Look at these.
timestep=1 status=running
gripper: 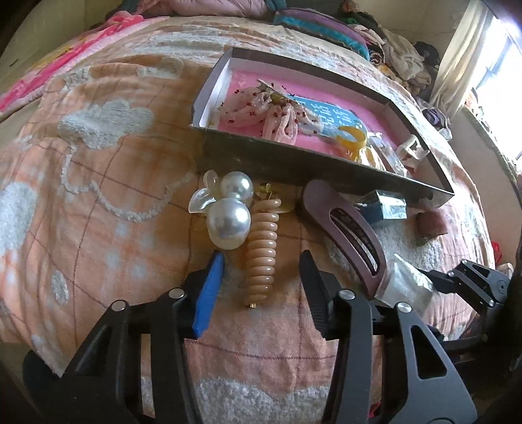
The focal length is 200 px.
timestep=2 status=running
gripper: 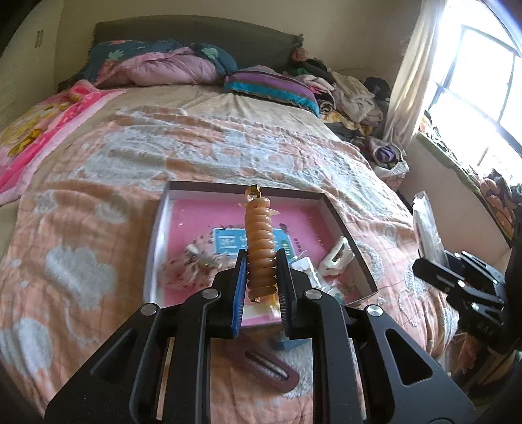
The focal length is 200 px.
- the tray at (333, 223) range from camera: 36.5 centimetres.
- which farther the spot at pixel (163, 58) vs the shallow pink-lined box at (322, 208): The spot at pixel (163, 58).
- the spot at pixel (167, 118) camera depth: 54.1 centimetres.
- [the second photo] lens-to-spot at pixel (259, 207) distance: 12.5 centimetres.
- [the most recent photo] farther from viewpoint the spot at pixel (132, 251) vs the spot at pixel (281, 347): The spot at pixel (132, 251).
